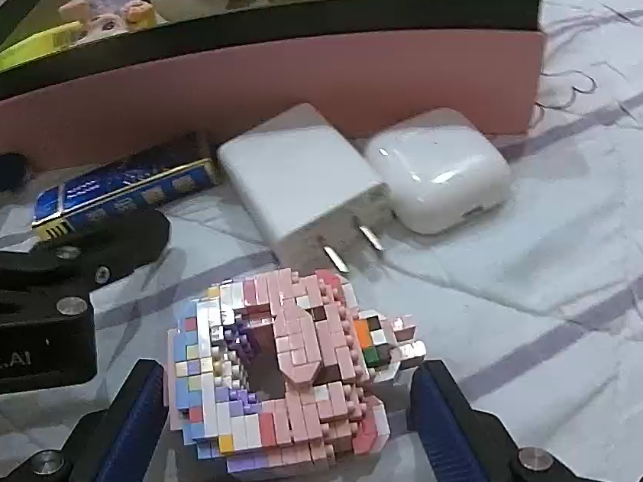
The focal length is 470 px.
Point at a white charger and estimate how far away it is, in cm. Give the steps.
Location: (303, 186)
Edge pixels: (252, 216), (359, 151)
Apparent size = √((359 - 252)² + (216 - 151)²) = 125 px
True size ≈ 4.1 cm
Depth = focal length · true size / apparent size = 470 · 4.1 / 125 = 15.4 cm
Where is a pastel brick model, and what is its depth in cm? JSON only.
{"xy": [287, 377], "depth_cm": 10.0}
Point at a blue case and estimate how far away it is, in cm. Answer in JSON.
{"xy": [124, 193], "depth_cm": 17.3}
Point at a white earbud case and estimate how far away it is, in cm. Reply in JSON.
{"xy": [437, 169], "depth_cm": 14.2}
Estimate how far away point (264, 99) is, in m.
0.167
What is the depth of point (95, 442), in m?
0.080
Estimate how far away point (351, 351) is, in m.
0.105
